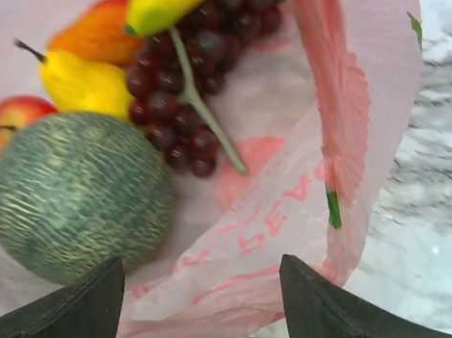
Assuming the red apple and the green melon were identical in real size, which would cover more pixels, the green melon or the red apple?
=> The green melon.
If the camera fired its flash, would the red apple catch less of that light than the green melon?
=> Yes.
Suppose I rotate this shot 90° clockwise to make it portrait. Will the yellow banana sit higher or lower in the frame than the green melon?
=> Lower.
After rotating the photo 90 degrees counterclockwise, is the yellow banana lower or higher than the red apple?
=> Higher.
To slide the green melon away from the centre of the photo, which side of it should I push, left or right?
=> Right.
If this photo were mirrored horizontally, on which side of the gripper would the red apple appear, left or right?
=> Right.
